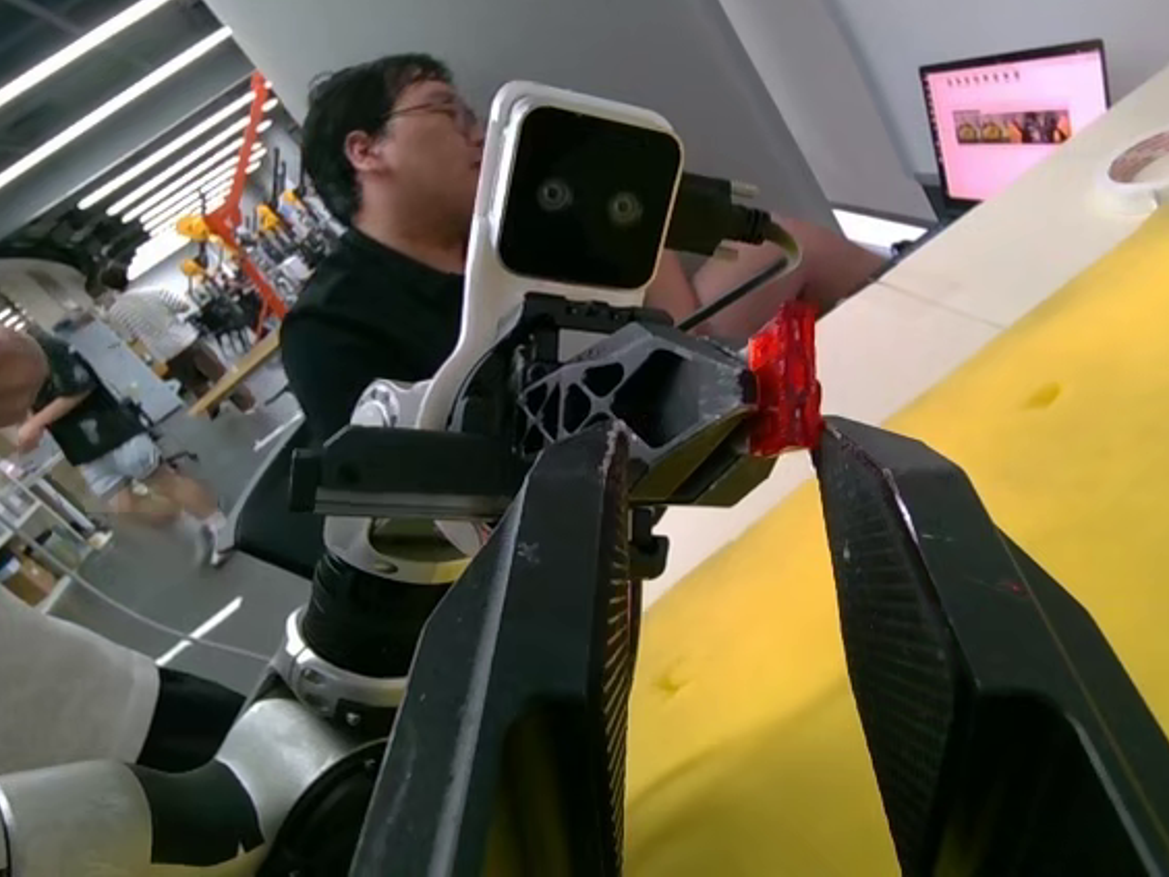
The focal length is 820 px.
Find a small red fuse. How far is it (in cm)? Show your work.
Location: (788, 421)
Endpoints: (783, 305), (787, 450)
Size in pixels = √((787 − 783)² + (450 − 305)²) = 145 px
True size ≈ 1.8 cm
Distance = focal length × true size ÷ size in pixels = 820 × 1.8 ÷ 145 = 10.2 cm
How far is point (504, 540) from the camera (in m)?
0.073
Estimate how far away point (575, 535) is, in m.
0.072
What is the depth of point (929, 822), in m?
0.065
